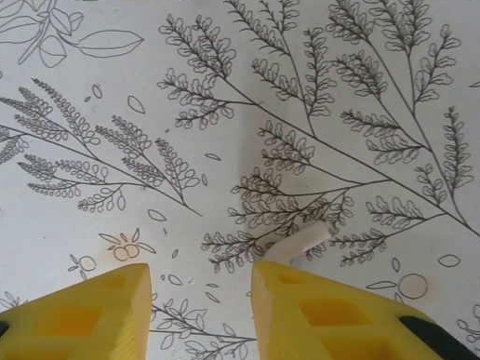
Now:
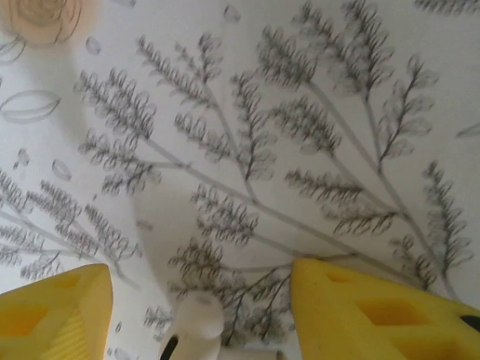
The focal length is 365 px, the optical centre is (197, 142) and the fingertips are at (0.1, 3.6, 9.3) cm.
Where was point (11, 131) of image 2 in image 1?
[87, 66]
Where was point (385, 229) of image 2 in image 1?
[413, 159]
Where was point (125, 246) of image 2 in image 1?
[190, 178]
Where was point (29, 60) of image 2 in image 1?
[115, 1]
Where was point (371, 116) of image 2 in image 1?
[411, 69]
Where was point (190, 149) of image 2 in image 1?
[262, 90]
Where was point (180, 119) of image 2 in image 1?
[256, 64]
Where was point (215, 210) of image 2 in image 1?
[278, 144]
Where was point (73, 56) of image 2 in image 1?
[162, 0]
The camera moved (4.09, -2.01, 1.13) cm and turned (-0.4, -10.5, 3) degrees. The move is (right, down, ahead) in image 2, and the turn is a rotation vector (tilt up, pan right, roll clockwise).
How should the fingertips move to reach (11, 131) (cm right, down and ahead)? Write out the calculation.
Match in image 1: (87, 66)
Lens distortion: small
With the camera's turn undone = (87, 66) rotated by (0.4, 10.5, -3) degrees = (153, 70)
Disparity in x = 153 - 11 = 142 px
Pixels from centre = 153 - 197 = -44 px
Depth = (focal length × move right - pixels from centre × move ahead) / disparity = (365 × 4.09 - (-44) × 1.13) / 142 = (1492.85 - (-49.72)) / 142 = 1542.57 / 142 = 10.9 cm
Right of the camera = (x - centre x) × depth / focal length = (11 - 197) × 10.9 / 365 = -5.6 cm
Down from the camera = (y - centre y) × depth / focal length = (131 - 142) × 10.9 / 365 = -0.3 cm
Offset = (right, down, depth) - fingertips = (-5.6, -0.3, 10.9) - (0.1, 3.6, 9.3) = (-5.7, -3.9, 1.6) cm
Is that point where the fingertips would close? no
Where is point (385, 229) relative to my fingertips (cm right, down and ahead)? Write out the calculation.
Match in image 1: (413, 159)
Lens distortion: small
With the camera's turn undone = (413, 159) rotated by (0.4, 10.5, -3) degrees = (516, 144)
Disparity in x = 516 - 385 = 131 px
Pixels from centre = 516 - 197 = 319 px
Depth = (focal length × move right - pixels from centre × move ahead) / disparity = (365 × 4.09 - 319 × 1.13) / 131 = (1492.85 - 360.47) / 131 = 1132.38 / 131 = 8.6 cm
Right of the camera = (x - centre x) × depth / focal length = (385 - 197) × 8.6 / 365 = 4.4 cm
Down from the camera = (y - centre y) × depth / focal length = (229 - 142) × 8.6 / 365 = 2.0 cm
Offset = (right, down, depth) - fingertips = (4.4, 2.0, 8.6) - (0.1, 3.6, 9.3) = (4.3, -1.6, -0.7) cm
Is that point where the fingertips would close? maybe
